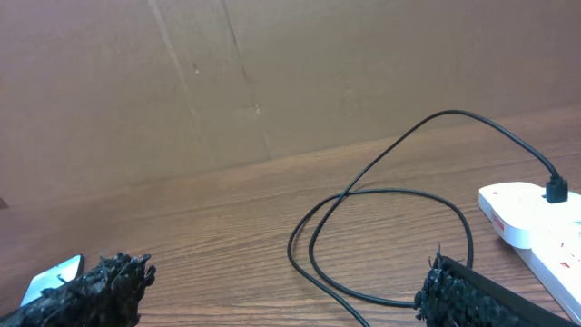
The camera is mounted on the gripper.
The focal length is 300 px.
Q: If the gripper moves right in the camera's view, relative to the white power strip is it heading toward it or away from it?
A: toward it
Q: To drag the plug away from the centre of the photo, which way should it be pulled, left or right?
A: right
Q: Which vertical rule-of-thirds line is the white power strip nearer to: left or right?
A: right
